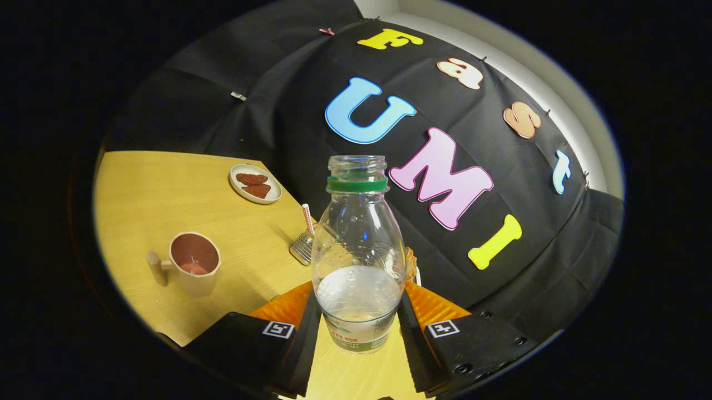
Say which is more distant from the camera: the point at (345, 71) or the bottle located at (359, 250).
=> point at (345, 71)
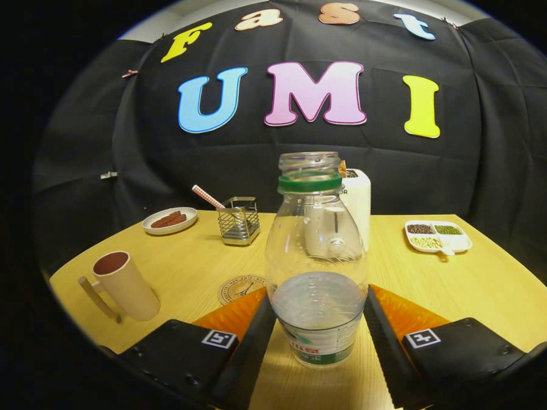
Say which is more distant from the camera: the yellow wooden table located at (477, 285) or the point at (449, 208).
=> point at (449, 208)
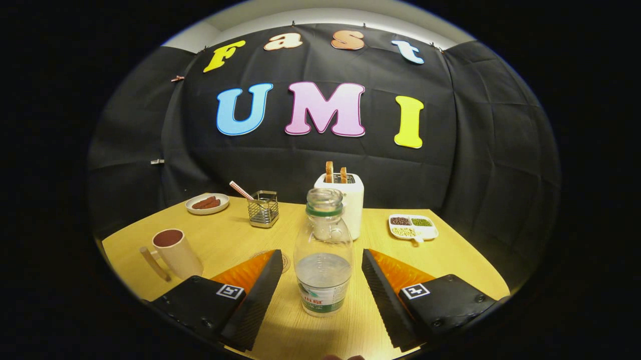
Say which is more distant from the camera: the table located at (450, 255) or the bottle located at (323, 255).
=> table
